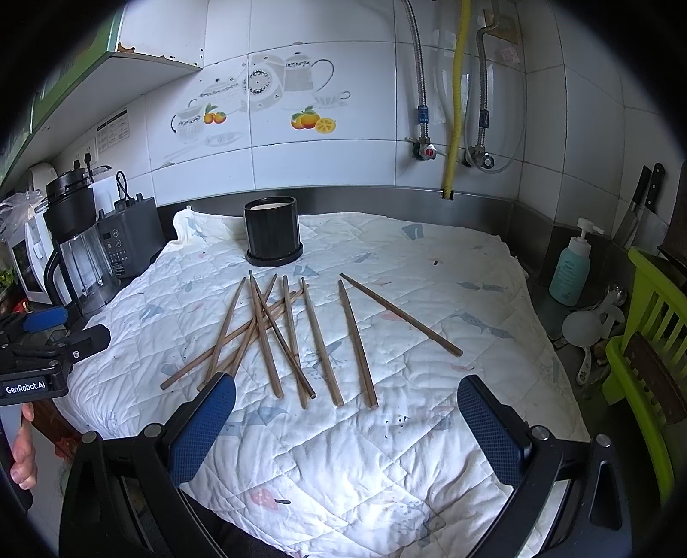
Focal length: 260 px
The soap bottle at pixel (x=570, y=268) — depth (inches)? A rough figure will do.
13
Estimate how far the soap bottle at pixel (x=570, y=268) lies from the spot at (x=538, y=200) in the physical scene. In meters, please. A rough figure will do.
0.21
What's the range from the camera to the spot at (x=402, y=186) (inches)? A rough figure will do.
22
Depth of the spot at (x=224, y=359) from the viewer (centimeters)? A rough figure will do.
28
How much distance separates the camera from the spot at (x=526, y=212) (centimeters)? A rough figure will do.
49
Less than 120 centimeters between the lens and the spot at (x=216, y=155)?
yes
